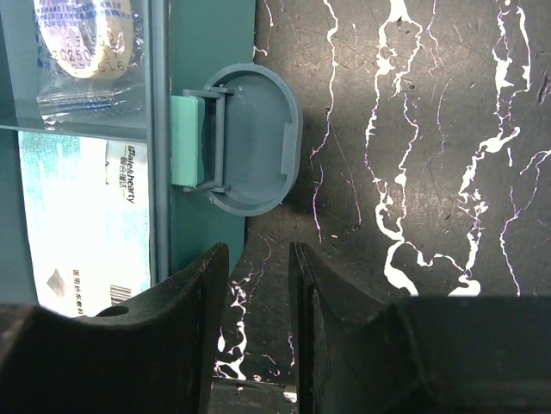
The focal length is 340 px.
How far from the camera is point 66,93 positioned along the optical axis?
0.13 meters

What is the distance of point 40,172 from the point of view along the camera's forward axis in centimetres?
13.8

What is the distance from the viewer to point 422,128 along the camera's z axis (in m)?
0.20

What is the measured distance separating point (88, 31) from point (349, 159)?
15.4 cm

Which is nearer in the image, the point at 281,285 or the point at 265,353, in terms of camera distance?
the point at 281,285

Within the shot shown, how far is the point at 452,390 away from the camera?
0.03 meters

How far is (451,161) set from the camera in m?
0.21

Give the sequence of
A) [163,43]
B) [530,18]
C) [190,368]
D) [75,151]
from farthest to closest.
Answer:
[530,18], [75,151], [163,43], [190,368]

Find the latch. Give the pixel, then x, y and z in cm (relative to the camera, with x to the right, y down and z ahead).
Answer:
(245, 142), at (-1.3, -2.9, 14.4)

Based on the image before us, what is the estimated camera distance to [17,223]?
146 millimetres

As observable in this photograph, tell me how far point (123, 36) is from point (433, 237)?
0.674 ft

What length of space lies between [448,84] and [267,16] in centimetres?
11.4

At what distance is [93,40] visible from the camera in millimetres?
122

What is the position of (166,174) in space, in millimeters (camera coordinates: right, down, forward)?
(-39, -13, 122)

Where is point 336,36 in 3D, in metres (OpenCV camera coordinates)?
(0.035, -0.102, 0.198)

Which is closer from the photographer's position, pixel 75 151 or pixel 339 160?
pixel 75 151

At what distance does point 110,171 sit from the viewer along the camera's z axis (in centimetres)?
13.1

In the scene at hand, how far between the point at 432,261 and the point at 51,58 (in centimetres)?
23.5
